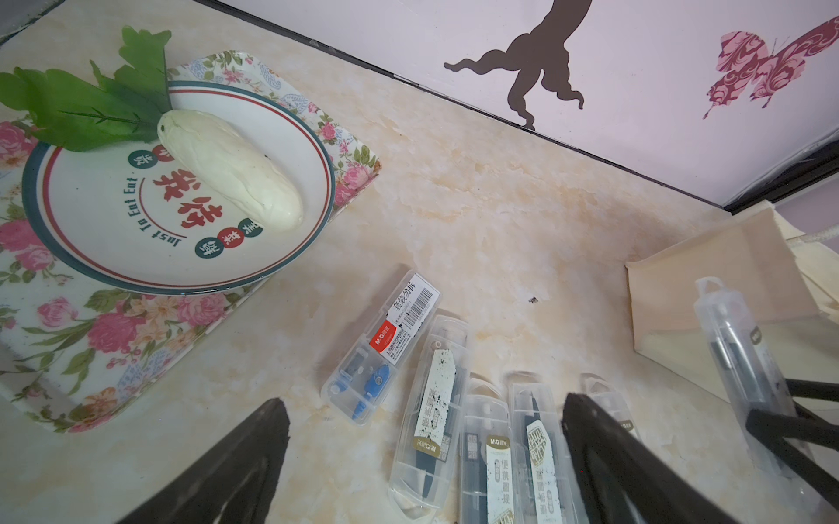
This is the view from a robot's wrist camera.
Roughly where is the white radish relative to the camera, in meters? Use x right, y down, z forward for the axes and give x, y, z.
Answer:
(-0.144, -0.058, 0.216)
